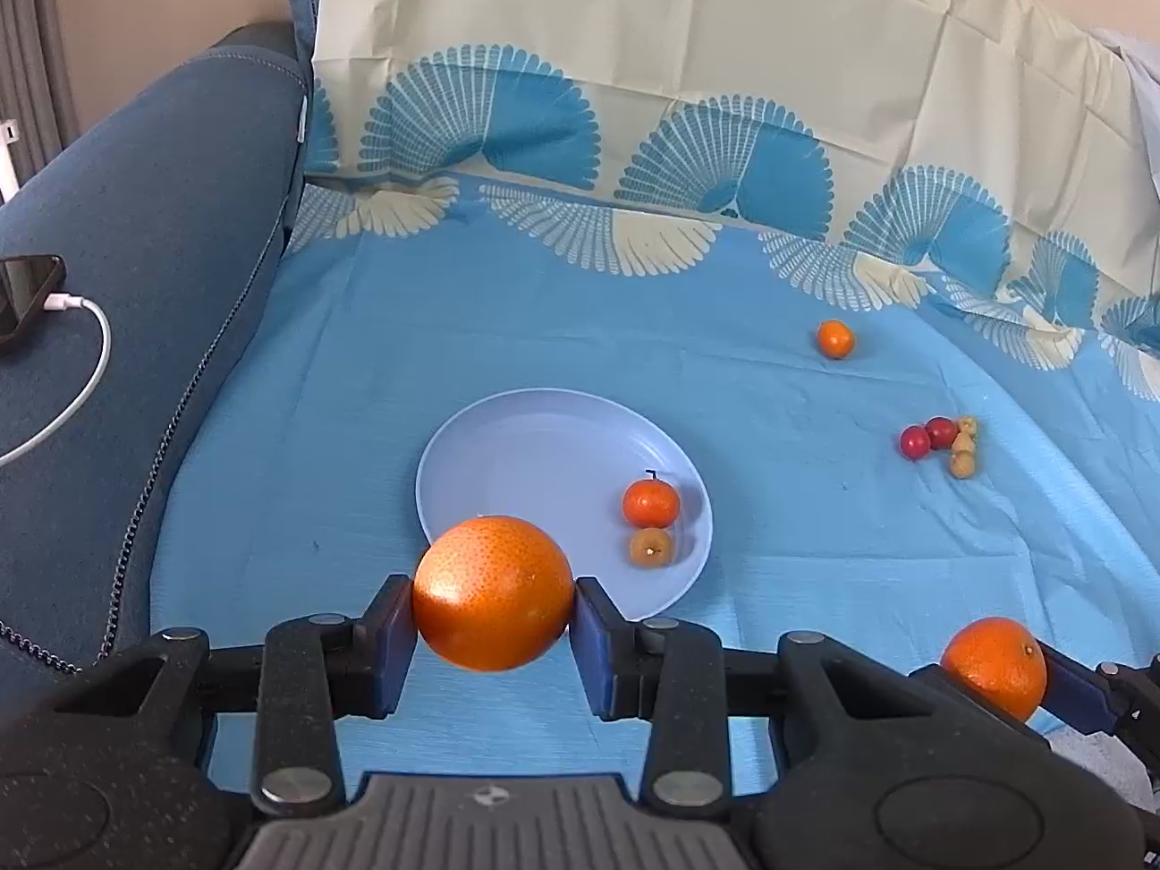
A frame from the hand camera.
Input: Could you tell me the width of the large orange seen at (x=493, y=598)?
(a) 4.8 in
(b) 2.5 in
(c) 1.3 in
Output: c
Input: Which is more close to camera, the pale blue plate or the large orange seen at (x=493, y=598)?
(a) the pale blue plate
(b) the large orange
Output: b
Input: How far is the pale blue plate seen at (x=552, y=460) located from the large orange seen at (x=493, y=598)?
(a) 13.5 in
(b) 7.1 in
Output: a
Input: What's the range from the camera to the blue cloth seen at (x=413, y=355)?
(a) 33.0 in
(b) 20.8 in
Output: b
